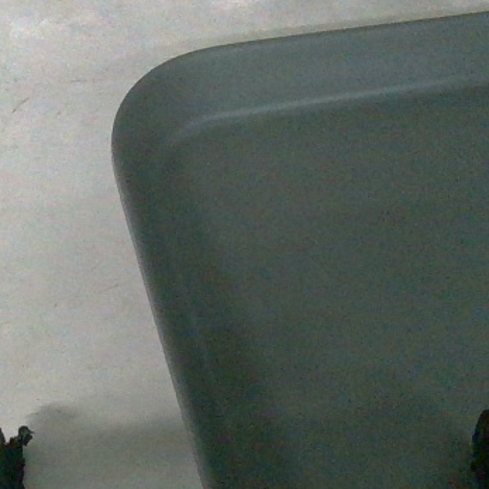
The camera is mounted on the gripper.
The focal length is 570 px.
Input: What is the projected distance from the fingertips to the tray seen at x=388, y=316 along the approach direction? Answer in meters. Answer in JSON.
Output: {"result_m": 0.029}
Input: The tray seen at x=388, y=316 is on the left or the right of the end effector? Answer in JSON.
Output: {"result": "right"}
